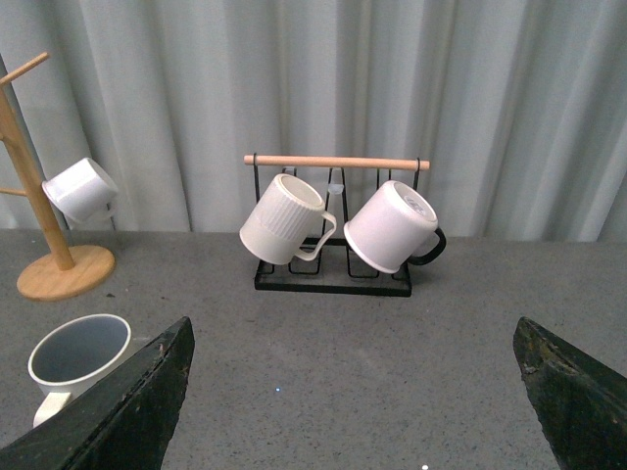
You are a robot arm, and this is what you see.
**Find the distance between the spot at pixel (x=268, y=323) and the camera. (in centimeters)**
In this image, the depth of the spot at pixel (x=268, y=323) is roughly 51cm.

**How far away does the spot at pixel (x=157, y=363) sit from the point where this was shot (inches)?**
The z-distance from the camera to the spot at pixel (x=157, y=363) is 3in.

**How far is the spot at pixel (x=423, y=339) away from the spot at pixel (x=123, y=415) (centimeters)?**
Taking depth into account, the spot at pixel (x=423, y=339) and the spot at pixel (x=123, y=415) are 46cm apart.

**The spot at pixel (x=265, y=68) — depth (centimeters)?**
The z-distance from the camera to the spot at pixel (x=265, y=68) is 57cm.

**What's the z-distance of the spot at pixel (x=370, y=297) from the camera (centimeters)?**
Looking through the camera, the spot at pixel (x=370, y=297) is about 55cm away.

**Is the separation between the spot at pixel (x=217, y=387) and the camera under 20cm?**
Nope

